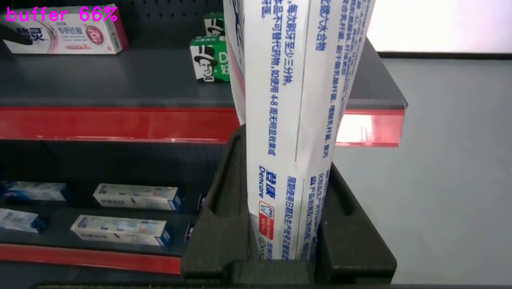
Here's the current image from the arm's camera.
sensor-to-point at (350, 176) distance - 127.9 cm
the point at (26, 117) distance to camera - 33.3 cm
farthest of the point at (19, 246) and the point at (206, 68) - the point at (19, 246)
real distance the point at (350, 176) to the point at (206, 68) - 111.6 cm
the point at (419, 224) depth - 111.3 cm
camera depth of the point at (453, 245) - 104.9 cm
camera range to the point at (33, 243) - 65.2 cm
